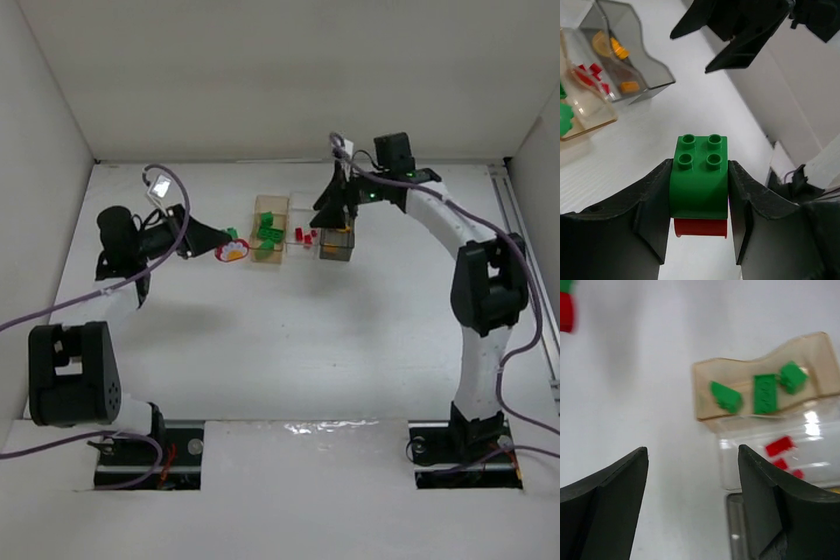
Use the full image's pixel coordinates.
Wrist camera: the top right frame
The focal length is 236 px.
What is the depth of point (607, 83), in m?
0.388
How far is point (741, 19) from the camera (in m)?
0.316
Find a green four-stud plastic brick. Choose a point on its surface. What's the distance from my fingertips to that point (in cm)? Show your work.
Where the fingertips would meet: pixel (699, 164), depth ~ 14.9 cm
Green four-stud plastic brick: pixel (698, 171), depth ~ 12.8 cm
Ahead = object depth - fingertip depth = 12.8 - 14.9 = -2.1 cm
Right of the fingertips ~ 0.0 cm
Down from the fingertips ~ 0.1 cm
Distance = sqrt(ahead**2 + right**2 + down**2) = sqrt((-2.1)**2 + 0.0**2 + 0.1**2) = 2.1 cm
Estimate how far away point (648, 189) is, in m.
0.095
